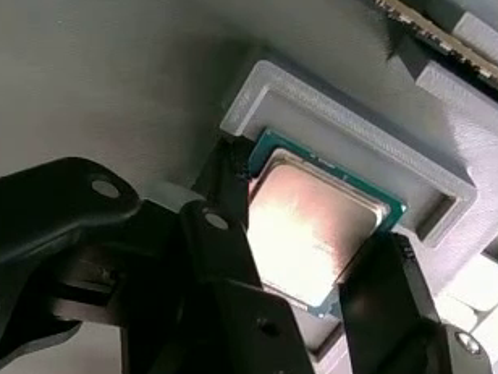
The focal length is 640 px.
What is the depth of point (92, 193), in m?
0.11
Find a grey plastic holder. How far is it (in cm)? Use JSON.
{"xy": [309, 112], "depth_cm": 13.6}
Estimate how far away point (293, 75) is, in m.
0.13
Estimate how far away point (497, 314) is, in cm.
18.5
